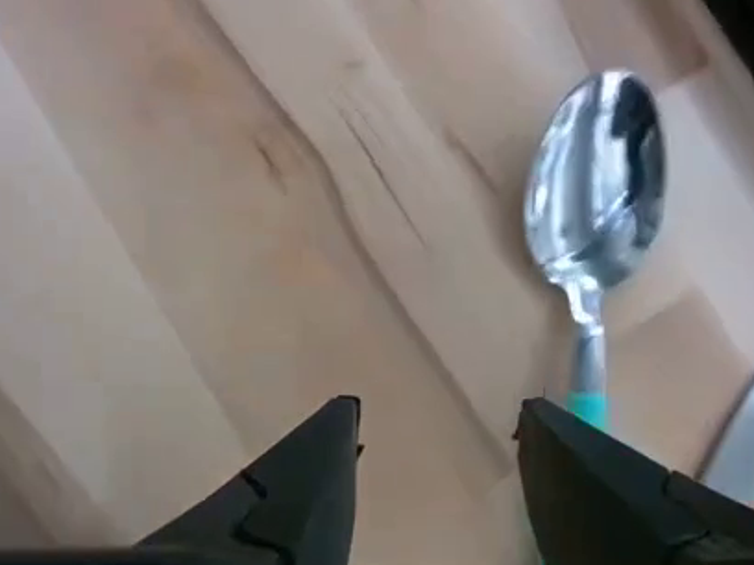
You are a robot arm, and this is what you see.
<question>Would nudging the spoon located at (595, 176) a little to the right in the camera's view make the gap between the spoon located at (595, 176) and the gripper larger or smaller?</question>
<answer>larger</answer>
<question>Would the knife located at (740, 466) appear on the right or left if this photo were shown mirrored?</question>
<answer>left</answer>
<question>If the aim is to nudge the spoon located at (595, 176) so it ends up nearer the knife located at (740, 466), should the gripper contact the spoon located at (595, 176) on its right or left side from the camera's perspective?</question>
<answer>left</answer>
